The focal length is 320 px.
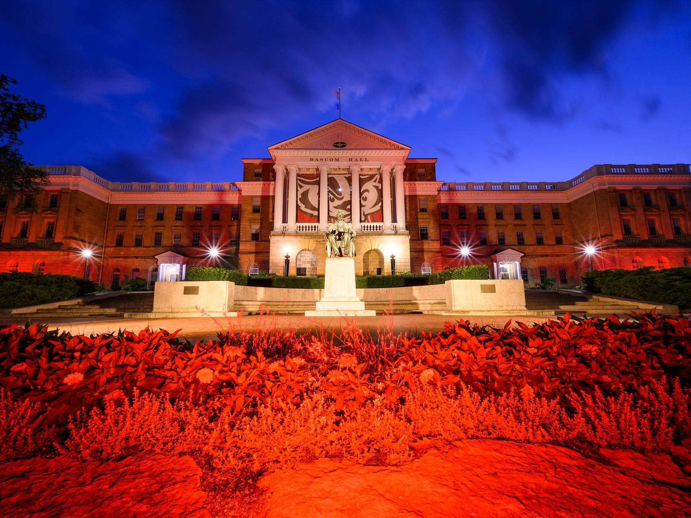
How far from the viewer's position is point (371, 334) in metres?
6.82

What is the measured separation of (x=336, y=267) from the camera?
1485 cm

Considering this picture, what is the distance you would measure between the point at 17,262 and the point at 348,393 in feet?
152

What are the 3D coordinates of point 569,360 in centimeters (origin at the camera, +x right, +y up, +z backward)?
(206, -93, -301)

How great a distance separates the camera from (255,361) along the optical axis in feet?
9.35

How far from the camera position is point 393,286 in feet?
65.7

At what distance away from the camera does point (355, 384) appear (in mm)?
2629

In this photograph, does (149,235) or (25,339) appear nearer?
(25,339)

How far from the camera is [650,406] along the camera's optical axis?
2.68 m

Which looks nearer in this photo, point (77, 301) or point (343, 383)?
point (343, 383)

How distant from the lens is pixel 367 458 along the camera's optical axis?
2.12 meters

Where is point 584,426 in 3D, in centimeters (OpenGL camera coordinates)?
(176, -124, -242)

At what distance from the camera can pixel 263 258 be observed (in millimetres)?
36329

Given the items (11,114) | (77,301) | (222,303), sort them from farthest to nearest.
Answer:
(11,114), (77,301), (222,303)

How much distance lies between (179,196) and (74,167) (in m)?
10.9

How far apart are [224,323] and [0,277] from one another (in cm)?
1287

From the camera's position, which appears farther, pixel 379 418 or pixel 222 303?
pixel 222 303

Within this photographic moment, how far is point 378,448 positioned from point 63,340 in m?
3.61

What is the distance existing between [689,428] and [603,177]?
1765 inches

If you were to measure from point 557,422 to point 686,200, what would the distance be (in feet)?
171

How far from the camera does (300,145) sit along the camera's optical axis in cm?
3434

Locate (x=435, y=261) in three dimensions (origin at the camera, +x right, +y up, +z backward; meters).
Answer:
(10.13, -0.21, -36.94)

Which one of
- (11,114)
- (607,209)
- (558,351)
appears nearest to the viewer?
(558,351)
